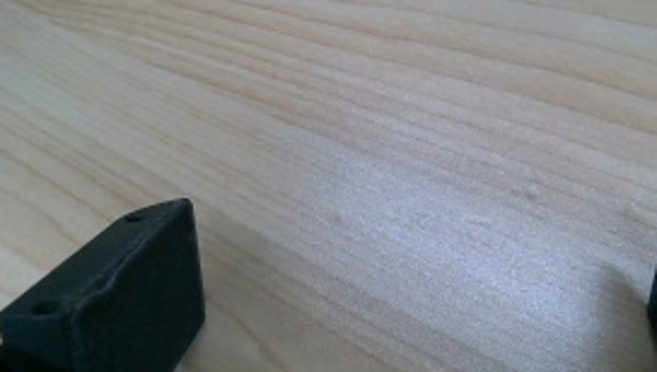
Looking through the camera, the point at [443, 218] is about 107mm away.
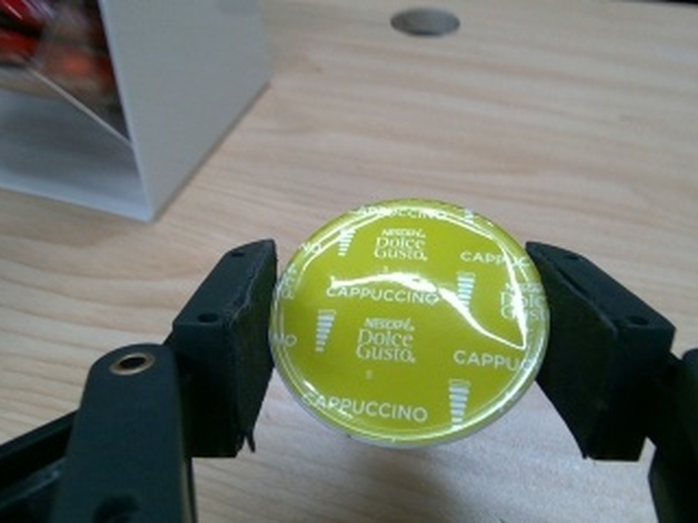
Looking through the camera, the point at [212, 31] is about 219mm away.
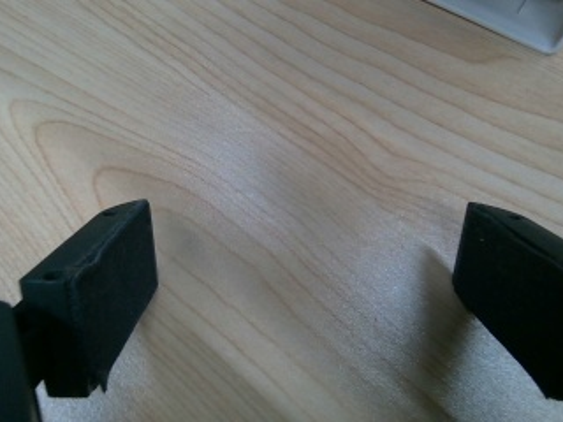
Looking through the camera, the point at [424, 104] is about 130mm away.
